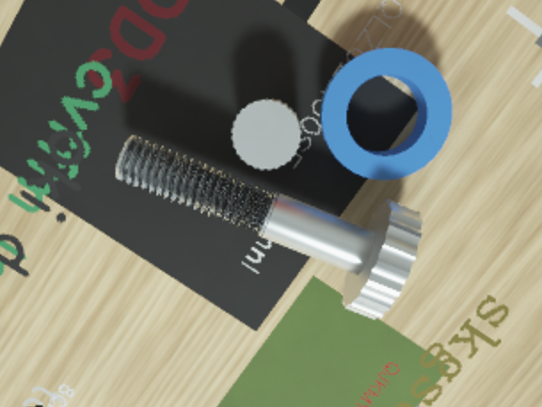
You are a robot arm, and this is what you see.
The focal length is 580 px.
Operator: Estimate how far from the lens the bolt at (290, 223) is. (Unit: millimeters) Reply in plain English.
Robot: Looking through the camera, the bolt at (290, 223) is about 227mm away.
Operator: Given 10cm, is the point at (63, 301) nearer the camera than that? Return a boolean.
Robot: False
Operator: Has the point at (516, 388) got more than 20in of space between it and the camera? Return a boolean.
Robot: False
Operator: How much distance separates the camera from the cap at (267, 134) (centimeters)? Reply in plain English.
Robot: The camera is separated from the cap at (267, 134) by 22.3cm.
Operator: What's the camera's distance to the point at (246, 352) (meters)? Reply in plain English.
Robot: The z-distance from the camera to the point at (246, 352) is 0.274m.
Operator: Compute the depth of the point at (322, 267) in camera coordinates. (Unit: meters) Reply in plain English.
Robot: Relative to the camera, the point at (322, 267) sits at a depth of 0.264m.
